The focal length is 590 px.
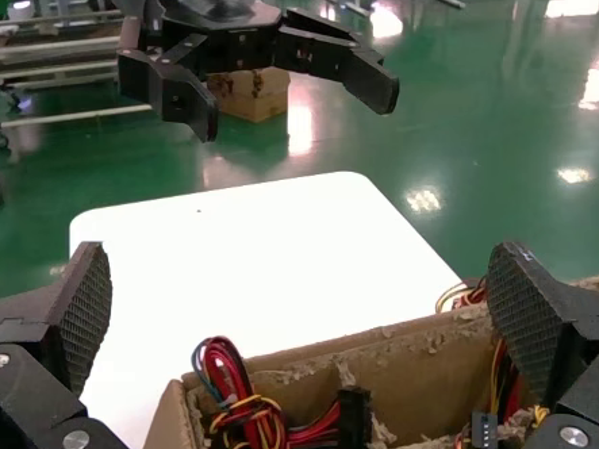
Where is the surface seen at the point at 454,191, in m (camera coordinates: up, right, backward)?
(0.129, 0.599, -2.342)

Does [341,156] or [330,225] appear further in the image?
[341,156]

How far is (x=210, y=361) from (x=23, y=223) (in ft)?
7.075

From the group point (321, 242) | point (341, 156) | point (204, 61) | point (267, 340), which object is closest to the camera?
point (204, 61)

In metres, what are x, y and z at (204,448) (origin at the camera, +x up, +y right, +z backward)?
(-0.135, -0.057, -0.350)

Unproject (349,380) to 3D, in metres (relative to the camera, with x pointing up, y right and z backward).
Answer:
(-0.105, 0.033, -0.397)

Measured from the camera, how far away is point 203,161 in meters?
2.635

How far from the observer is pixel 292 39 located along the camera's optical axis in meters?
0.350

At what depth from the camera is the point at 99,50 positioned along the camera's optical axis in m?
2.815

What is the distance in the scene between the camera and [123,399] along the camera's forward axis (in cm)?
69.4

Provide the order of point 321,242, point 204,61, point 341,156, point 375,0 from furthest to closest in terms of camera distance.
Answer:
1. point 375,0
2. point 341,156
3. point 321,242
4. point 204,61

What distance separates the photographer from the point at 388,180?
242.2 centimetres

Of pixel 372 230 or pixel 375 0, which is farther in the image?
pixel 375 0

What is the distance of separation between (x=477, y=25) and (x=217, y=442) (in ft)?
13.704

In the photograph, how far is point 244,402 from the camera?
36.2 centimetres

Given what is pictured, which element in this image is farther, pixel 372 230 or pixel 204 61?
pixel 372 230

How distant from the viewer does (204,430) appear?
1.266 feet

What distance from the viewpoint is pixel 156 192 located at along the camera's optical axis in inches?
95.49

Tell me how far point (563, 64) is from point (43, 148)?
113.66 inches

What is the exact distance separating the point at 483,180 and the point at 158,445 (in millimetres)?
2212

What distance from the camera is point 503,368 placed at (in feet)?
1.542

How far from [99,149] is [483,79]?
2.080m

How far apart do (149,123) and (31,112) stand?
691 mm
